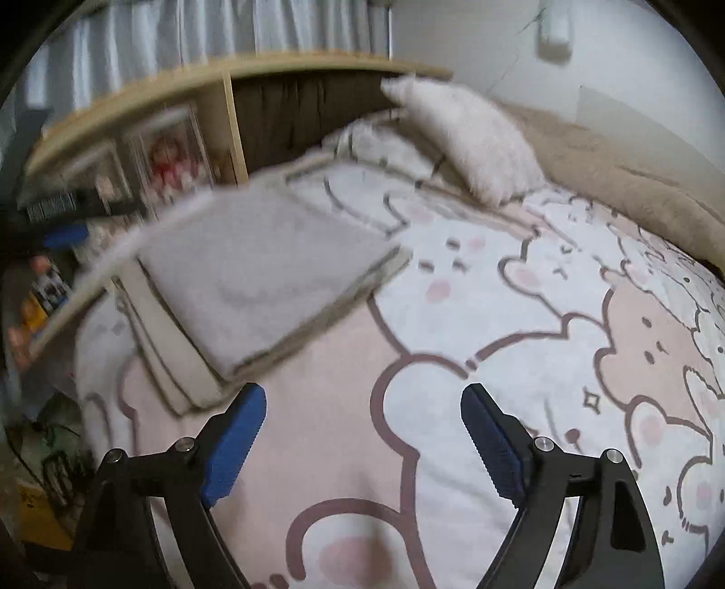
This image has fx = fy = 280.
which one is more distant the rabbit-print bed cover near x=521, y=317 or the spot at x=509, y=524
the rabbit-print bed cover near x=521, y=317

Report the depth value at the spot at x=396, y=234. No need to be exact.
42 centimeters

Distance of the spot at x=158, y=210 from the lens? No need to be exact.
42 centimeters

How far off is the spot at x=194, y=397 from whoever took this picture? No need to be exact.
19 centimeters

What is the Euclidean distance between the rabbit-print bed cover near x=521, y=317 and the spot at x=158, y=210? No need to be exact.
65 centimeters

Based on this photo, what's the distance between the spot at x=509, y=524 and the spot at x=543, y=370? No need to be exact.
16 centimeters

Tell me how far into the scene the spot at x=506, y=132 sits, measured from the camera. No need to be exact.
51 centimeters

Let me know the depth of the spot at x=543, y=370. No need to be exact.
25 centimeters

